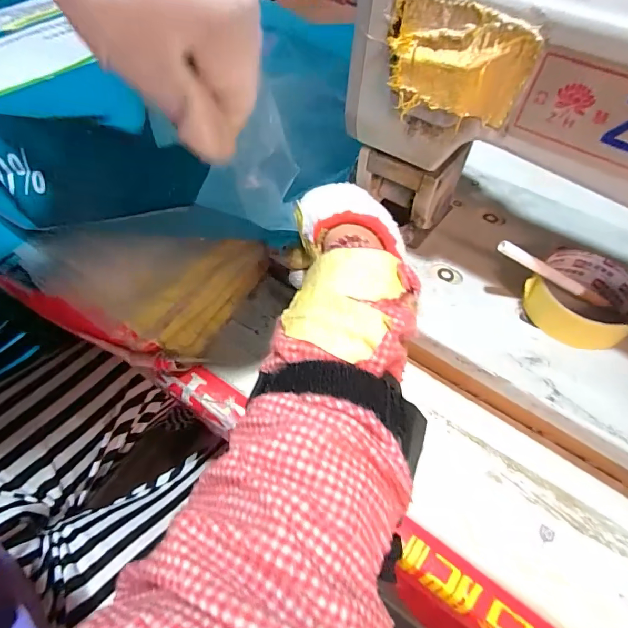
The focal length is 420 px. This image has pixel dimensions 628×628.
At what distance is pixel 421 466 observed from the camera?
32.2cm

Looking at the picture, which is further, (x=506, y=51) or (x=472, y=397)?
(x=472, y=397)

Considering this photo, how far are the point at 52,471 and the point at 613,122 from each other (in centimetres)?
53.0

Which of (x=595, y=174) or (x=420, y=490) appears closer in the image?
(x=595, y=174)

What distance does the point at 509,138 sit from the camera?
10.53 inches

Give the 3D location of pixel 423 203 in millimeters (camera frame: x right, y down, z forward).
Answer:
(89, -91, 351)

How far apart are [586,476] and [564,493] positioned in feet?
0.086

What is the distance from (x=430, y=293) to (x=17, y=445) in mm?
413

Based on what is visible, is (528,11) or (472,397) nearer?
(528,11)

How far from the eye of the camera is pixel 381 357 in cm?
20.3

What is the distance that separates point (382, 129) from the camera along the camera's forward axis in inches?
12.59

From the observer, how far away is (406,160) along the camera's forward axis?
1.084 ft

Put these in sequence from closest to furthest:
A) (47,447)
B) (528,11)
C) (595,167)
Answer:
(528,11) → (595,167) → (47,447)

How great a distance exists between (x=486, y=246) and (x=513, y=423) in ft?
0.531

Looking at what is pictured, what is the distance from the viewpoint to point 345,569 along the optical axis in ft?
0.499

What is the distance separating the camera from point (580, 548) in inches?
11.62

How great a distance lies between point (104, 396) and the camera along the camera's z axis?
46.5cm

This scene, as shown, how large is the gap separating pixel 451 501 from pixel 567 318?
16.2 centimetres

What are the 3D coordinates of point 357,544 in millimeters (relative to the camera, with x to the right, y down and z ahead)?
(16, 85, 154)

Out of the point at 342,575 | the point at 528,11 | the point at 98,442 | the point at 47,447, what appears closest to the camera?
the point at 342,575

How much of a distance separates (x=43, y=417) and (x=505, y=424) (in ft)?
1.430

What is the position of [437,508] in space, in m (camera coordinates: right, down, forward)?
(0.088, 0.140, 0.304)

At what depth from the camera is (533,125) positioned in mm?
256
